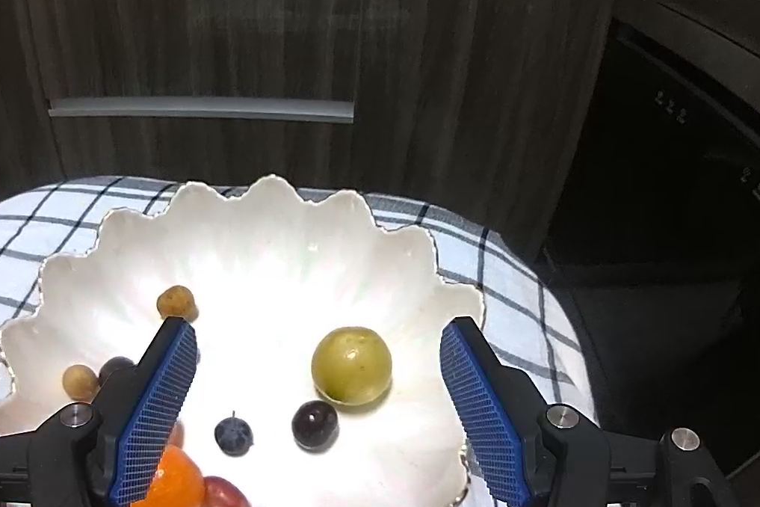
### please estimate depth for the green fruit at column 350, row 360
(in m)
0.245 m.

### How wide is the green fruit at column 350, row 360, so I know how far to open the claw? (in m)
0.046 m.

